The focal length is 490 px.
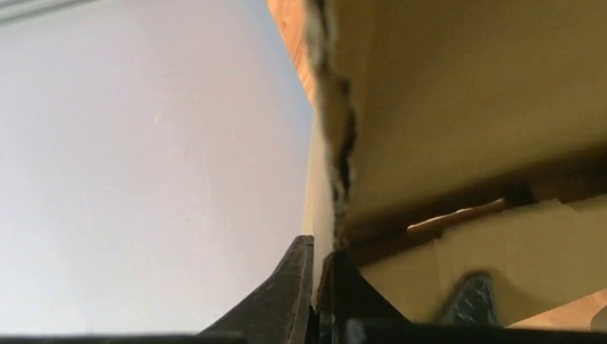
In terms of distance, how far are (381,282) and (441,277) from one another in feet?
0.10

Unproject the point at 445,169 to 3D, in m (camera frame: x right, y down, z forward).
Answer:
(0.055, -0.001, 0.188)

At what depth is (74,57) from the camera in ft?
2.38

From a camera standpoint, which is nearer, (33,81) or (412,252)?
(412,252)

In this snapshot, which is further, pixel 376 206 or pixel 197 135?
pixel 197 135

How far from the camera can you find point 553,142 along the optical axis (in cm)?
20.6

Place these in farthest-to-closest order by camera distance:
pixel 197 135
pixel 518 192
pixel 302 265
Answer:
1. pixel 197 135
2. pixel 518 192
3. pixel 302 265

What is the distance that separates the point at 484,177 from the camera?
0.21 meters

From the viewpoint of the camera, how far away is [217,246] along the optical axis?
0.71 metres

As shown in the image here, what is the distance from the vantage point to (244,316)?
8.6cm

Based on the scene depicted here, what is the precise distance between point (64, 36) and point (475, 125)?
71.6 cm

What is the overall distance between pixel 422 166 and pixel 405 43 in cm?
6.5

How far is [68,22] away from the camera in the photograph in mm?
733

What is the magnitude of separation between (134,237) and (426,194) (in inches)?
22.88

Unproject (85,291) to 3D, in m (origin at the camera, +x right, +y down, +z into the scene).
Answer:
(-0.299, 0.165, 0.672)

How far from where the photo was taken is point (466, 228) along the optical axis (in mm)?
199

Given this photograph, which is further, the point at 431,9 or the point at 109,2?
the point at 109,2

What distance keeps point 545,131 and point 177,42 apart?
656 millimetres

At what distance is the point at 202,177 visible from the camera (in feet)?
2.38

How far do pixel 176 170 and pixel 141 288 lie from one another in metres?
0.17

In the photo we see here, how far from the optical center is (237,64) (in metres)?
0.77

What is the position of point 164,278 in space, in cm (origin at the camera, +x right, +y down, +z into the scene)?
(-19.7, 15.2, 69.3)

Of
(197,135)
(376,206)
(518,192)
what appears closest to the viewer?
(376,206)
